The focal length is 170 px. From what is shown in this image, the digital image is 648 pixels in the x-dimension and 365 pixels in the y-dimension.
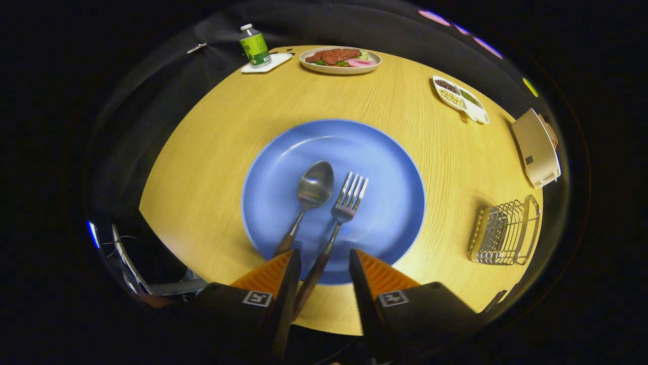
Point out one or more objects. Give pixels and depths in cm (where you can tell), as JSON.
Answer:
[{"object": "holder", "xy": [506, 232]}, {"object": "fork", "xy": [340, 218], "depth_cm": 18.0}, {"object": "plate", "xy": [390, 172], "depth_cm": 19.6}, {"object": "spoon", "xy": [307, 200], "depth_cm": 18.6}]

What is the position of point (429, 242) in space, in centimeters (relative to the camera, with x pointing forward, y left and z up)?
(17.5, -13.0, -7.8)

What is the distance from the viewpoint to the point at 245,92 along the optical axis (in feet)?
0.935

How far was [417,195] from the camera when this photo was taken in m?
0.172

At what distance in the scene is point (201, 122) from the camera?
0.268 m

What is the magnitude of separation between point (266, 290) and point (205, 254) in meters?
0.195

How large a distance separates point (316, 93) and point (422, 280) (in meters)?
0.389

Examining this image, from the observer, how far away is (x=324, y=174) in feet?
0.632

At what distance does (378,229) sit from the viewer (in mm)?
178

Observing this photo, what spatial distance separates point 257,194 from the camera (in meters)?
0.191

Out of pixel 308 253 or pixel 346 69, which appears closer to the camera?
pixel 308 253

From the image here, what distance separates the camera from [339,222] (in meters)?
0.178

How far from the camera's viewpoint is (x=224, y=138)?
0.245 m

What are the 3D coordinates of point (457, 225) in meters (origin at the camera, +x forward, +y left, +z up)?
(0.177, -0.182, -0.059)

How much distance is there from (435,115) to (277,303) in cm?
36.8

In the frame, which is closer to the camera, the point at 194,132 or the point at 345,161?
the point at 345,161

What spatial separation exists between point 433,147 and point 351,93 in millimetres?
185

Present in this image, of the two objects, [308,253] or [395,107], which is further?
[395,107]
